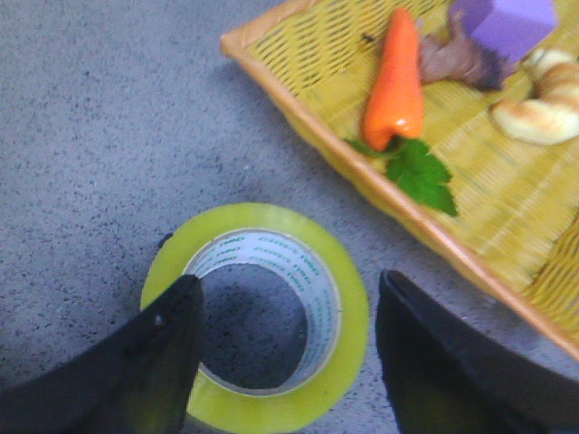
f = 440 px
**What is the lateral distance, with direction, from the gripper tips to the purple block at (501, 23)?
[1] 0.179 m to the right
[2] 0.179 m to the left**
1

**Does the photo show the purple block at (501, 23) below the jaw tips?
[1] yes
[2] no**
2

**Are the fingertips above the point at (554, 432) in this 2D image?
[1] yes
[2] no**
1

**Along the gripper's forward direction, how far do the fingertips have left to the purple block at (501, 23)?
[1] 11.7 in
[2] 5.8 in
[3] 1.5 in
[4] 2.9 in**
1

